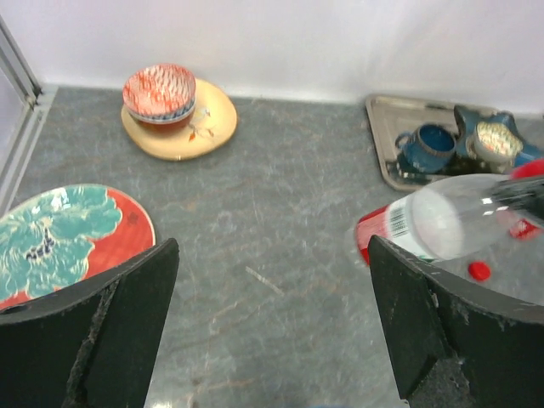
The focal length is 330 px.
> Is the blue cup at (427,149) too wide for a 7.3 inches grip? (yes/no)
No.
> Tell me the move, in the camera's own directions (left/right, up/down, forward/back), that brings the metal tray at (393,115) to where the blue cup at (427,149) is. Give it in inches.
Right by 0.6 inches, then down by 3.8 inches, then back by 5.2 inches.
